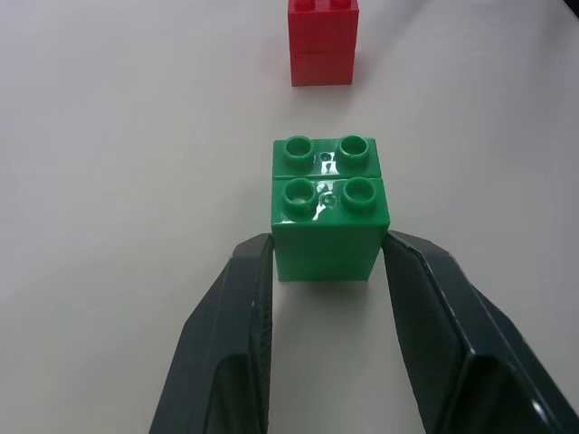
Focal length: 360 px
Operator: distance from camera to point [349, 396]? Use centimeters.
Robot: 8.9 cm
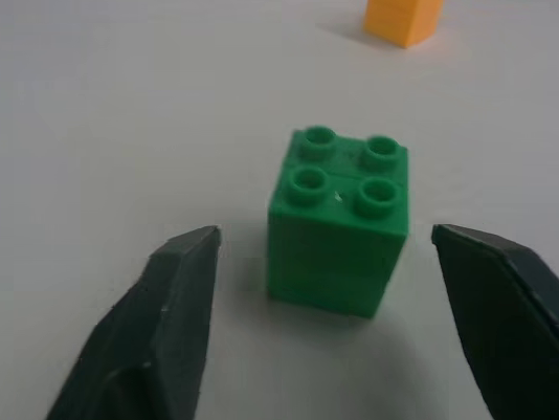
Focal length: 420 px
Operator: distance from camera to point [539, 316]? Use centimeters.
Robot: 6.1 cm
